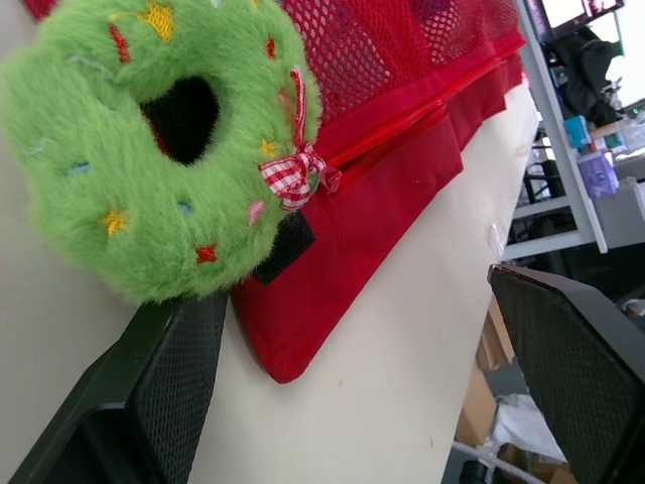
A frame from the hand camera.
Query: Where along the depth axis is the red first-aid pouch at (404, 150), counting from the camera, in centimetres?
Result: 18.5 cm
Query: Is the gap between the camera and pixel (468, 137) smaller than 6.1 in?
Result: no
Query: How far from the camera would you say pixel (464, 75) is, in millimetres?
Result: 220 mm
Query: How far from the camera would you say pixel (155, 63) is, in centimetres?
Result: 7.1 cm
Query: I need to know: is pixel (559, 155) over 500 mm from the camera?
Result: yes
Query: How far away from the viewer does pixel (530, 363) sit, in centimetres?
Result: 8.5 cm
